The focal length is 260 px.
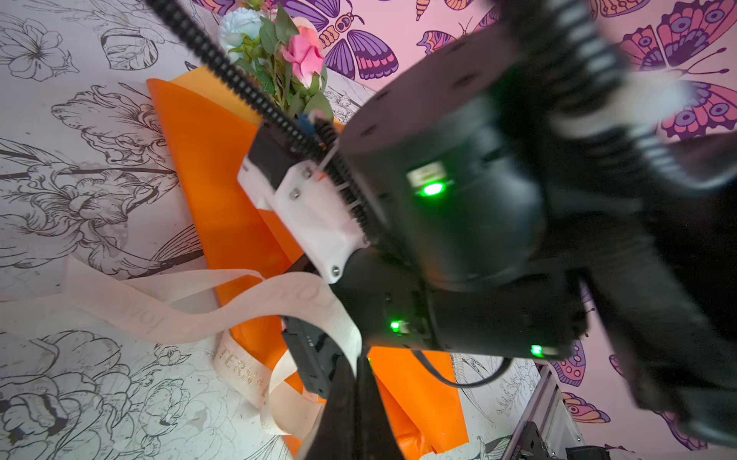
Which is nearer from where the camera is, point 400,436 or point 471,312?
point 471,312

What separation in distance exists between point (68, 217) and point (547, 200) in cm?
29.5

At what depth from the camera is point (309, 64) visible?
12.99 inches

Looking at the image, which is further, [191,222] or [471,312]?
[191,222]

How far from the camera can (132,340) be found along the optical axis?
189 mm

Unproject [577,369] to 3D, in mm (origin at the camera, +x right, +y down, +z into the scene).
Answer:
(512, 309, 589)

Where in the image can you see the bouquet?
[207, 179]

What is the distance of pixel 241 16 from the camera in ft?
1.057

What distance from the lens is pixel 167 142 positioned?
0.780ft

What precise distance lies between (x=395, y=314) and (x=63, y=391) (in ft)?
0.696

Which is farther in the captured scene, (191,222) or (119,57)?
(119,57)

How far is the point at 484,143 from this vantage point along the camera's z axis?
61 mm

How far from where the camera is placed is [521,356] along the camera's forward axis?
104 mm

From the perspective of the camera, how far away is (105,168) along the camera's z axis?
0.729 feet

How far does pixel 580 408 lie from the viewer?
589 millimetres

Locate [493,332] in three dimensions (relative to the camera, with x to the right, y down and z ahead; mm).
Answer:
(57, 41, 105)

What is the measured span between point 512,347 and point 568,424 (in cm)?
71.8

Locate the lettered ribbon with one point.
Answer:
(159, 315)

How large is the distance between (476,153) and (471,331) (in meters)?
0.078
